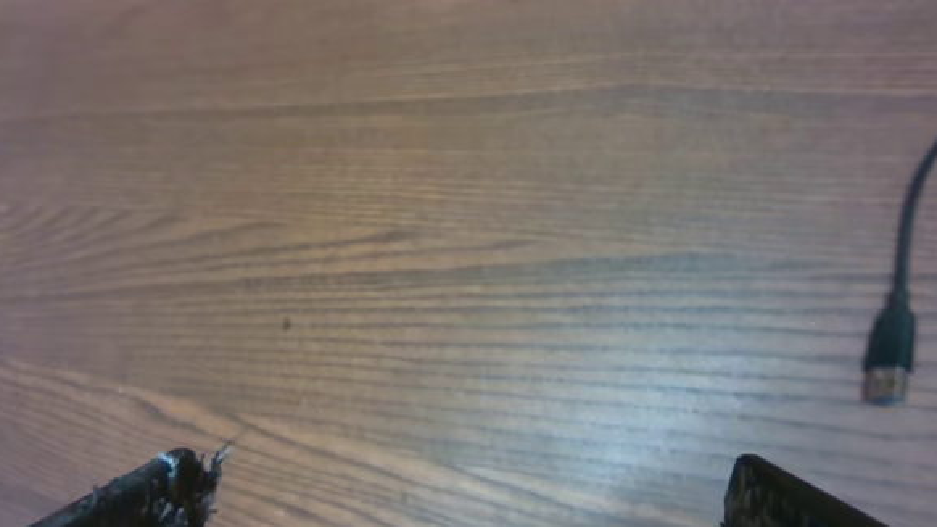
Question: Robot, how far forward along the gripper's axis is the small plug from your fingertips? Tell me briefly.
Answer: Something like 117mm.

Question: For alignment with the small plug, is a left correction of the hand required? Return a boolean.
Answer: False

